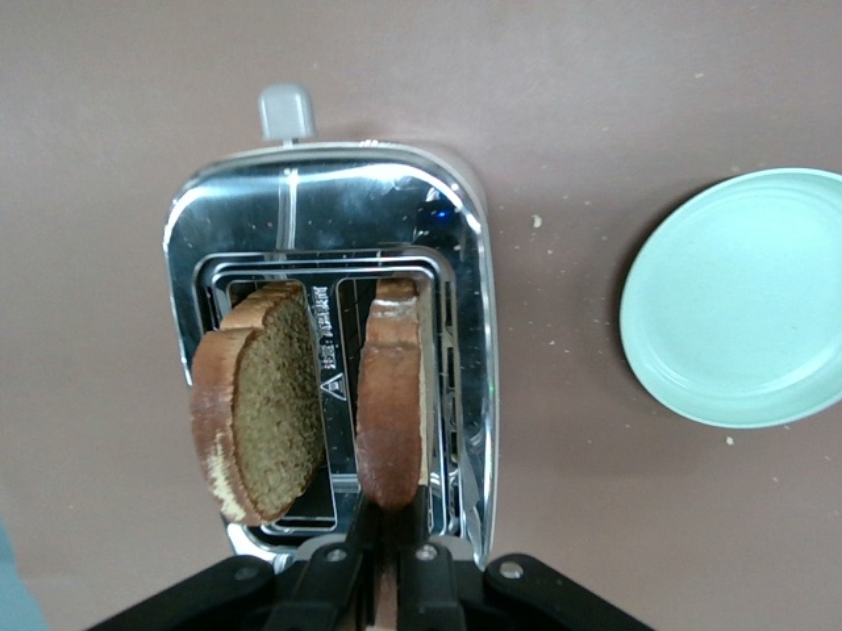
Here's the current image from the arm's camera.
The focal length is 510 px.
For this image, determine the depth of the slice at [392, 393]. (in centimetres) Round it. The camera is 13 centimetres from the slice at [392, 393].
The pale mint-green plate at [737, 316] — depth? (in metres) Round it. Depth: 0.39 metres.
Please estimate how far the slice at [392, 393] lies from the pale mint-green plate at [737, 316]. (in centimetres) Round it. Estimated: 36 centimetres.
